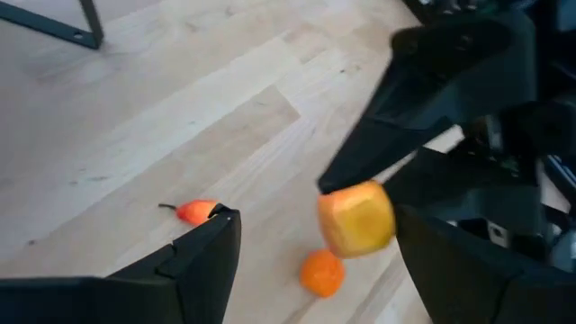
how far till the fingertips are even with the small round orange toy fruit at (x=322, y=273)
116 millimeters.
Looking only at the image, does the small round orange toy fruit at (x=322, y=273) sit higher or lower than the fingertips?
Lower.
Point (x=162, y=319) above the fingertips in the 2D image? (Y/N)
N.
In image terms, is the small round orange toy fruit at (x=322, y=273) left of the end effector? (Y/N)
N.
